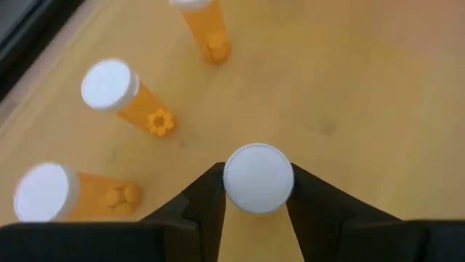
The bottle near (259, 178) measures 26 mm across.
